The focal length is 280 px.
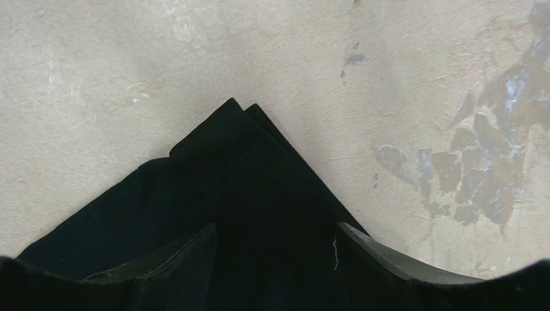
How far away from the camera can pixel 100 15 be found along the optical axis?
126mm

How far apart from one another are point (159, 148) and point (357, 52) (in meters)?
0.115

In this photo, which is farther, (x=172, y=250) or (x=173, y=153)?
(x=173, y=153)

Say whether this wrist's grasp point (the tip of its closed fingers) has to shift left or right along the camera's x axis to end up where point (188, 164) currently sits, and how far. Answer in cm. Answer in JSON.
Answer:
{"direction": "left", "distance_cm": 4.4}

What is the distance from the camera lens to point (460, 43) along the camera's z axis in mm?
161

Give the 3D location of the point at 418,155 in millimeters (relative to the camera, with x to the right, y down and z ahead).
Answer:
(84, -2, 171)

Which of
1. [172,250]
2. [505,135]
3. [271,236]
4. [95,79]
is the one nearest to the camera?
[172,250]

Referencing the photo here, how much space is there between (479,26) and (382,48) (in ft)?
0.204

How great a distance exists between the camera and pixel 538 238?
204 mm

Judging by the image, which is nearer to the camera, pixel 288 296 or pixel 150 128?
pixel 150 128

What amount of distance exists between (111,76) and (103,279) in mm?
102

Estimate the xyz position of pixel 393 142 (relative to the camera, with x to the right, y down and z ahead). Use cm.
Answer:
(6.7, -1.0, 16.6)

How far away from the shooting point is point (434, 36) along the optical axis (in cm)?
15.7

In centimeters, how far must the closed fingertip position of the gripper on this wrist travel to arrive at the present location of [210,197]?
3.8

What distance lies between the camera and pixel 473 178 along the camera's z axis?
0.182 m

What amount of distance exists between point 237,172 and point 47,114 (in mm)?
92

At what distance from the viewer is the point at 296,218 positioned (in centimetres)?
15.8

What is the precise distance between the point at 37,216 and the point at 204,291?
0.093 m

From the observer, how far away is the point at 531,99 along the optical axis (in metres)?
0.178

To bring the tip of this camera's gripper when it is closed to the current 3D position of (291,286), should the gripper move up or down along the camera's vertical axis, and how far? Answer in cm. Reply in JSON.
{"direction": "down", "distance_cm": 4.0}

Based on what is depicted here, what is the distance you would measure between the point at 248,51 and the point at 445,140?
0.129m

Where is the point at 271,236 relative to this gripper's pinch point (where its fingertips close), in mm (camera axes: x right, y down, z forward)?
(-3, 8, 12)

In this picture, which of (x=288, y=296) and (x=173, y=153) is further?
(x=288, y=296)

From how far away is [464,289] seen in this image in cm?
4.6

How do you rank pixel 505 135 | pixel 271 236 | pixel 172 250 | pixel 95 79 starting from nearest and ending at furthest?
pixel 172 250
pixel 95 79
pixel 271 236
pixel 505 135

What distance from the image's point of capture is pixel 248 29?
138mm

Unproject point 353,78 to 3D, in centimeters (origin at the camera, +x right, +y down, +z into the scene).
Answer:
(4.0, -4.4, 15.3)
